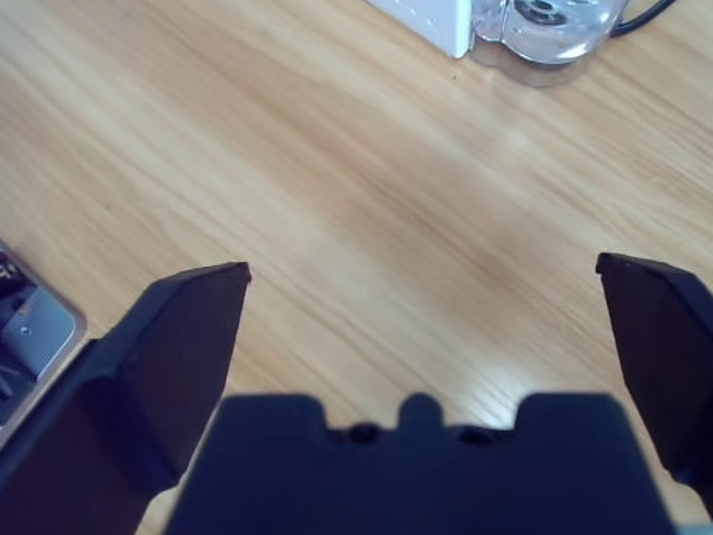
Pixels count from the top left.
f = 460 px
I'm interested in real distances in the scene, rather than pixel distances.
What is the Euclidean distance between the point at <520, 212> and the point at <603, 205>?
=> 0.049 m
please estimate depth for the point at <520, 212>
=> 0.269 m
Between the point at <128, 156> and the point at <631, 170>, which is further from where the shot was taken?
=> the point at <128, 156>
